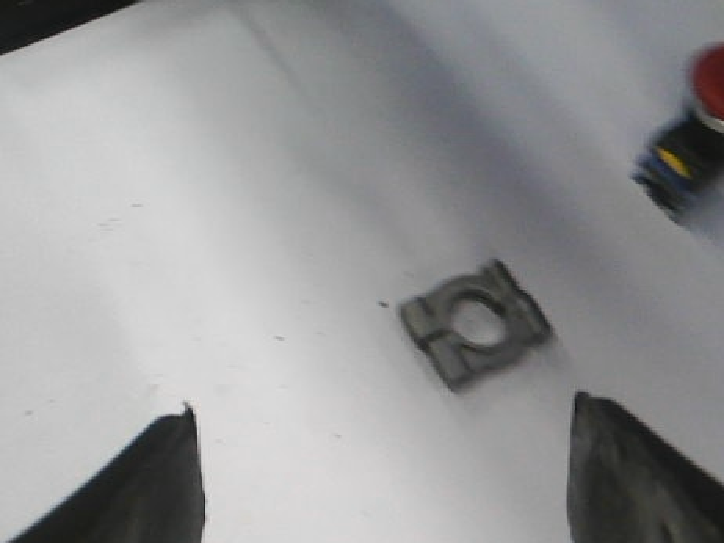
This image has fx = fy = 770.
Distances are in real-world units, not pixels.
Q1. Length of the straight line joining the spot at pixel (405,107) and the spot at pixel (146,120)? Round it.
A1. 0.13 meters

Q2. Need depth of the spot at pixel (160,358) from the camera. Round it.
A2. 0.33 meters

Q3. Now determine: the spot at pixel (323,528) or the spot at pixel (405,107), which is farther from the camera?
A3. The spot at pixel (405,107)

Q4. Which is more close to camera, the spot at pixel (68,350) or the spot at pixel (245,38)?
A4. The spot at pixel (68,350)

Q5. What is the depth value of the spot at pixel (456,83)? Round it.
A5. 0.40 meters

Q6. Tell me how far into the scene the spot at pixel (146,120) sits, measured from the camera. Round it.
A6. 0.38 meters

Q7. How far is the spot at pixel (245,38) to the spot at pixel (456,83)? Round it.
A7. 0.11 meters

